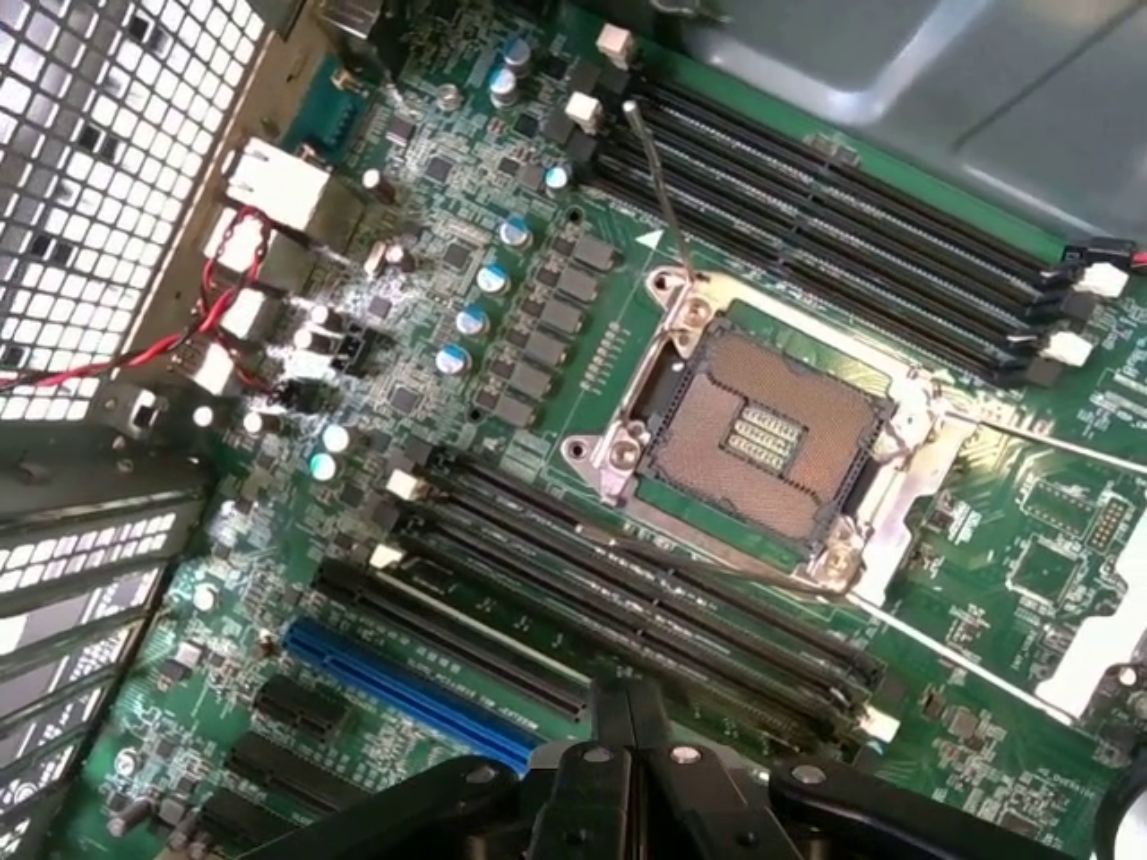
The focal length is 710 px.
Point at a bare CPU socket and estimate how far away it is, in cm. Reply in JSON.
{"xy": [773, 439], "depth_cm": 20.9}
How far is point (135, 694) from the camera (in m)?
0.221
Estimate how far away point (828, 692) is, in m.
0.205
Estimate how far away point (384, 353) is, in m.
0.215
